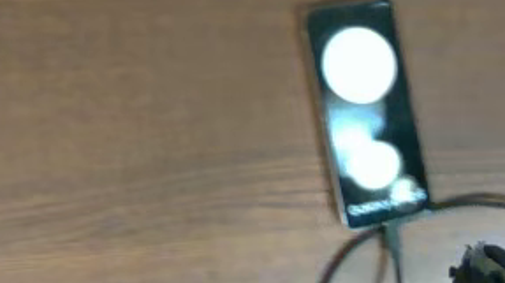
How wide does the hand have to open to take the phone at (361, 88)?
about 71 mm

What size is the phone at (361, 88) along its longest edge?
about 165 mm

